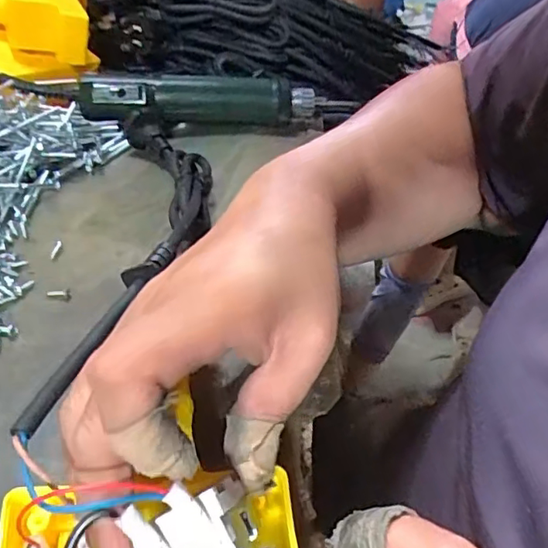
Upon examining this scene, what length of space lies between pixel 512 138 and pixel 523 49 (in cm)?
4.6

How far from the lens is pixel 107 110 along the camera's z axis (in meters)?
0.505

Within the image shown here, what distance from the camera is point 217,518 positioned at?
0.161 meters

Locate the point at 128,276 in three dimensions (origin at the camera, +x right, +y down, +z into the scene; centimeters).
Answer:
(-6.6, 0.1, 25.2)

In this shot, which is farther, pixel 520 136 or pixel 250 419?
pixel 520 136

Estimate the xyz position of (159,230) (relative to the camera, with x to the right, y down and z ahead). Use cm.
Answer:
(-7.9, -3.0, 37.9)

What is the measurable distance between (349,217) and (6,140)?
0.323m

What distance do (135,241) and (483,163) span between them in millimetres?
229

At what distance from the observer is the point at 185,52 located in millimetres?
596

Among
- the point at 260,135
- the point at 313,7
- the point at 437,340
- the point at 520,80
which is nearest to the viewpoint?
the point at 520,80

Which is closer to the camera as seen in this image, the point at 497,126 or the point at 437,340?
the point at 497,126

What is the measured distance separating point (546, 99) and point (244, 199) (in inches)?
6.40

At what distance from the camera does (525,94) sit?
0.930 ft

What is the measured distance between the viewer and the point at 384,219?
0.926 ft

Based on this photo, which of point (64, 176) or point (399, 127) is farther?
point (64, 176)

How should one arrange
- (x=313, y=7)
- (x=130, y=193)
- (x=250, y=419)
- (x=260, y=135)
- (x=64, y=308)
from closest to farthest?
(x=250, y=419) → (x=64, y=308) → (x=130, y=193) → (x=260, y=135) → (x=313, y=7)

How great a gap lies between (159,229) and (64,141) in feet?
0.487

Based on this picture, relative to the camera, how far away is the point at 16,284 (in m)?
0.331

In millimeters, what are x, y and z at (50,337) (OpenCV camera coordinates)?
(-122, 34, 301)

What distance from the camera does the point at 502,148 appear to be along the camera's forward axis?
0.311 meters

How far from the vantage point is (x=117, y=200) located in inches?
16.43

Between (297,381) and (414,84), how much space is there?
0.776 ft

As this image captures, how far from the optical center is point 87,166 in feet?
1.531
